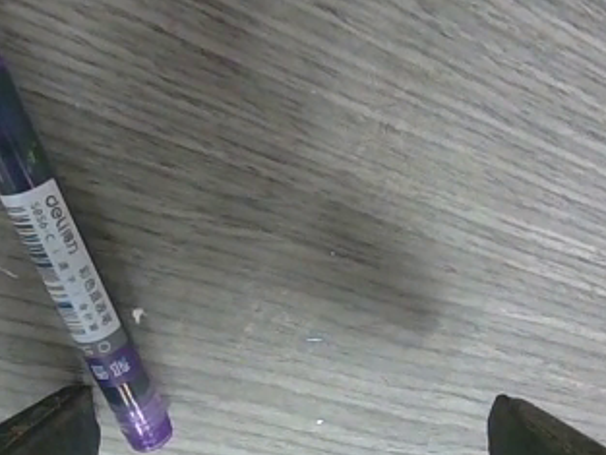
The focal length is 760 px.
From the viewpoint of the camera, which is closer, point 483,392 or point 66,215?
point 66,215

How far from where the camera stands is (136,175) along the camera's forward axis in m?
0.133

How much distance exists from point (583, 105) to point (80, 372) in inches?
4.37

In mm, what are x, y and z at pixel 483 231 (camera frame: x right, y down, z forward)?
(37, 1, 157)

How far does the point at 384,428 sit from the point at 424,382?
1.5 centimetres

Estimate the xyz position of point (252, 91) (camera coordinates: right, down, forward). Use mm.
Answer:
(-9, -23, 133)

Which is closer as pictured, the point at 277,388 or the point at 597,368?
the point at 277,388

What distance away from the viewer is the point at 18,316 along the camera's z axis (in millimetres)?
137

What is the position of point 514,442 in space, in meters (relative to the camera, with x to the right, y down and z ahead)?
(0.036, 0.037, 0.127)

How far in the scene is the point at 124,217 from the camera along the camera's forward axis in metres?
0.135

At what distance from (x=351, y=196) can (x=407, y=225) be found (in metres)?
0.014

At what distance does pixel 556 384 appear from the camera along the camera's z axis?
181 millimetres

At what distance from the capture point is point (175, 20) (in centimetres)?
12.5

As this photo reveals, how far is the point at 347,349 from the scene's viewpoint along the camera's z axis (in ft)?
0.523

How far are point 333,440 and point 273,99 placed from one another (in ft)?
0.259

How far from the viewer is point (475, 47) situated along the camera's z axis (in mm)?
140

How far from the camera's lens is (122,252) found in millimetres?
138

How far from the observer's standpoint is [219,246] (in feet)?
0.467

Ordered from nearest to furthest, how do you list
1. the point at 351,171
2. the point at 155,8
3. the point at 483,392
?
the point at 155,8
the point at 351,171
the point at 483,392

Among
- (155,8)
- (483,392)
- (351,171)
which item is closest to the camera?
(155,8)

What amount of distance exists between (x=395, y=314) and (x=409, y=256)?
0.044ft

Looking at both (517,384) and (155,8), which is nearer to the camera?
(155,8)
